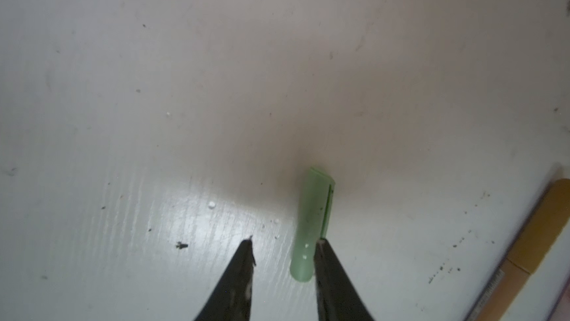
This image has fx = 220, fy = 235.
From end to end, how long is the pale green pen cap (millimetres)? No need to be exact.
Approx. 66 mm
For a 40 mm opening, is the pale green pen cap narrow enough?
Yes
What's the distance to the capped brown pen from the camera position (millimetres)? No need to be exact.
Approx. 139 mm
